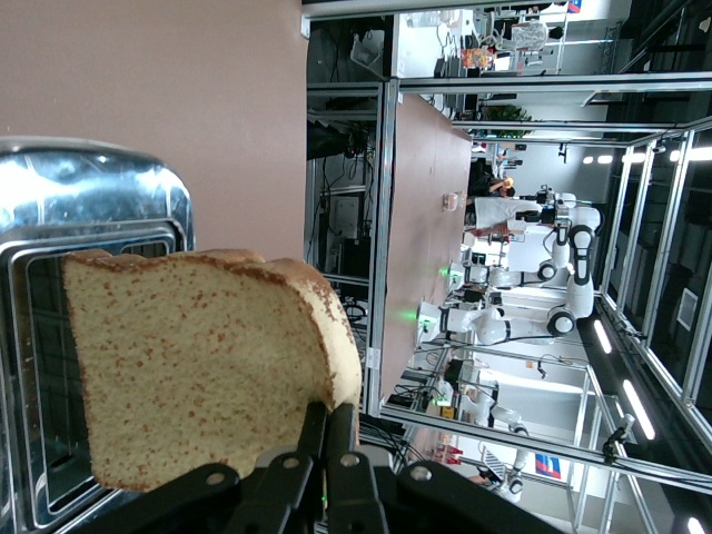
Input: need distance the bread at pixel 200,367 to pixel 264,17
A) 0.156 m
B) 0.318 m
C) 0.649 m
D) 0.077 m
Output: C
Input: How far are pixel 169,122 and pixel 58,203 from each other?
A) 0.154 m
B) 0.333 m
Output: B
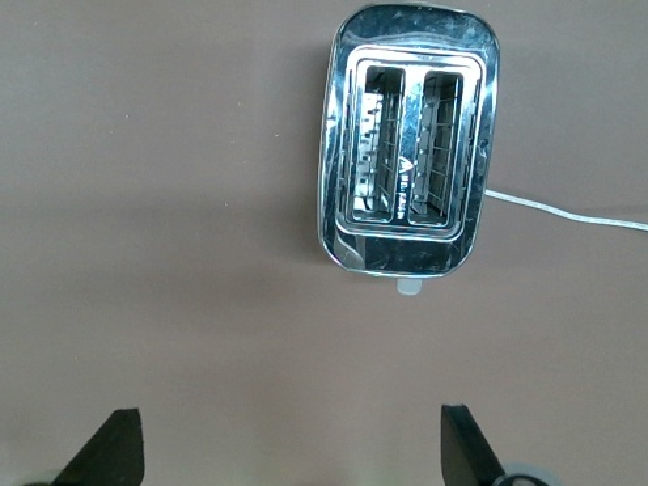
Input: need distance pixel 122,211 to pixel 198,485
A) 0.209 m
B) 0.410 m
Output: B
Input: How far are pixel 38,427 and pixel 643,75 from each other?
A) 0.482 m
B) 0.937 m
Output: B
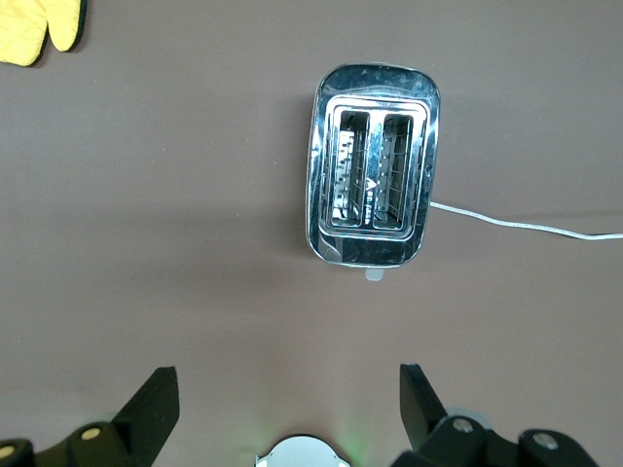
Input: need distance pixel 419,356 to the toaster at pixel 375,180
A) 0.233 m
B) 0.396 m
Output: B
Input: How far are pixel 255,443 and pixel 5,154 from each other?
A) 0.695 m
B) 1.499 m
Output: A
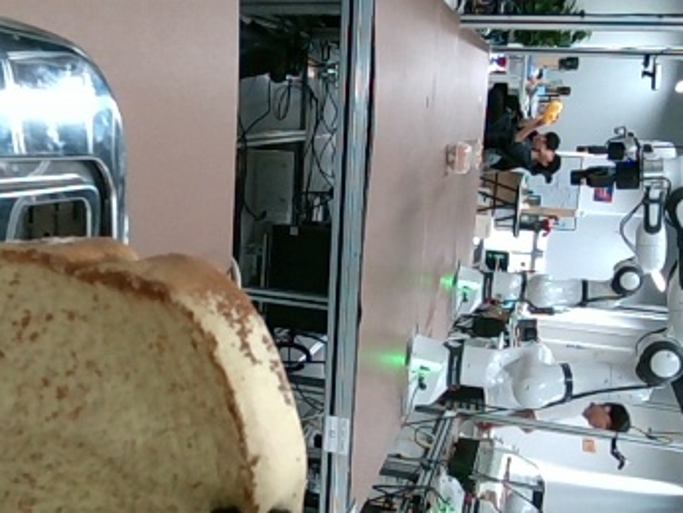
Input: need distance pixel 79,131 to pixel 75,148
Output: 0.007 m
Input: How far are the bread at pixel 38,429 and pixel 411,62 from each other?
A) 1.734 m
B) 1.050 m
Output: A
